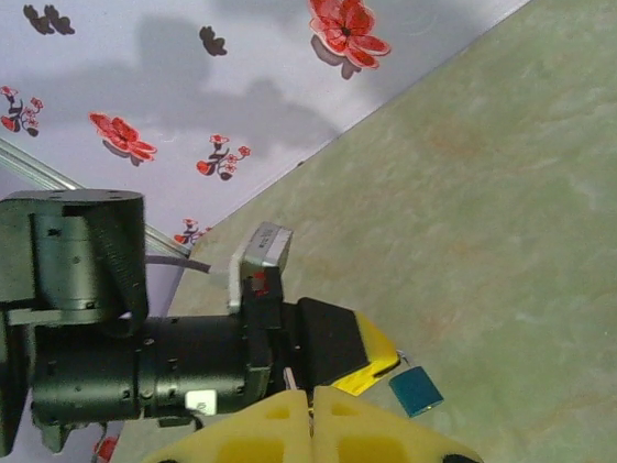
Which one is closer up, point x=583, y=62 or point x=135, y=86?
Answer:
point x=583, y=62
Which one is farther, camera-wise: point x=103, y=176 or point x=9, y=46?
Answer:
point x=103, y=176
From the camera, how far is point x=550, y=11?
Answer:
43.2 cm
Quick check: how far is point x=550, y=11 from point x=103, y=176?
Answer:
75.5 cm
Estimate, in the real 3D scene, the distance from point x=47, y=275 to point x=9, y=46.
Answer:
61.3 cm
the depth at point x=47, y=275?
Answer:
19.6 cm
